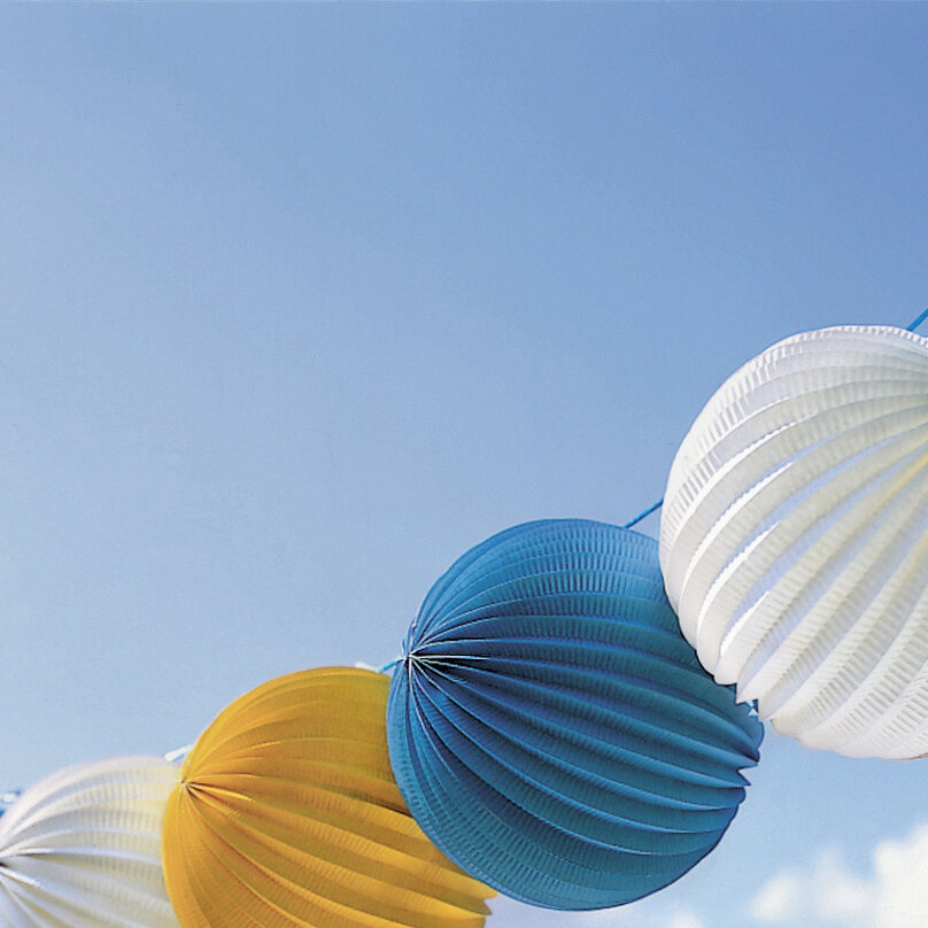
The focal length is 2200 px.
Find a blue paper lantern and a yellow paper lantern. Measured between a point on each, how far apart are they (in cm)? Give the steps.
Blue paper lantern: pixel (566, 721), depth ≈ 120.9 cm
Yellow paper lantern: pixel (312, 855), depth ≈ 128.3 cm
Gap across the image ≈ 17.0 cm
Depth gap = 128.3 - 120.9 = 7.4 cm
Distance = √(gap across the image² + depth gap²) = √(17.0² + 7.4²) = 18.5 cm
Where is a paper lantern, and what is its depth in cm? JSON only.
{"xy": [881, 540], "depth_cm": 112.9}
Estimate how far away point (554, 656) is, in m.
1.211
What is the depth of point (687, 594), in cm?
119.2
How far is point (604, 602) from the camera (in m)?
1.226
